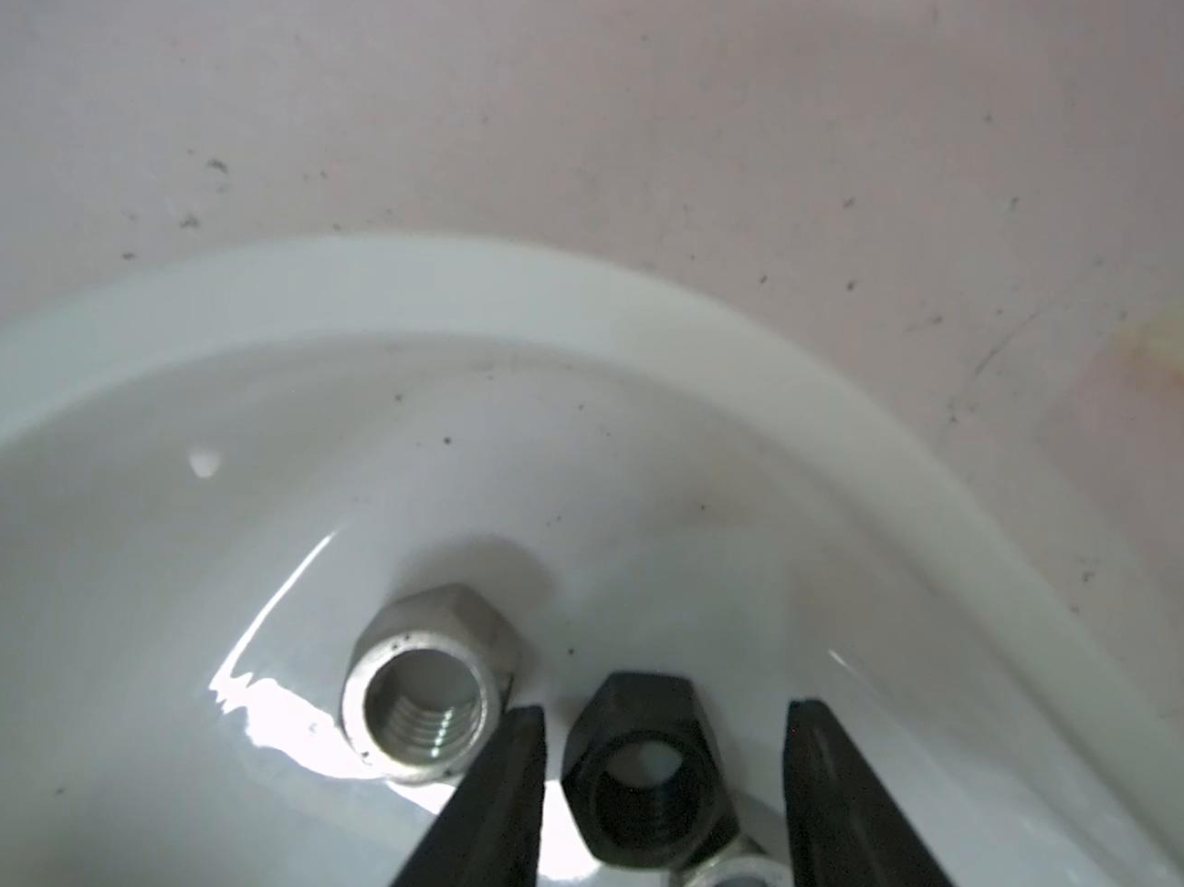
Prompt: What 3D move in camera directions (left/right, up/down, forward/back) takes the black nut at (653, 819) to the position of the silver nut at (434, 656)?
[1] 1.4 inches to the right / 0.9 inches up / 0.0 inches forward [2] 1.4 inches to the left / 0.9 inches down / 0.0 inches forward [3] 1.4 inches to the left / 0.9 inches up / 0.0 inches forward [4] 1.4 inches to the right / 0.9 inches down / 0.0 inches forward
Response: 3

Prompt: Is the black nut at (653, 819) under 1.9 inches across?
[1] No [2] Yes
Response: 2

Prompt: The gripper's maximum opening is 0.4 inches. Is the silver nut at (434, 656) narrow enough to go between the fingers?
[1] No [2] Yes
Response: 1

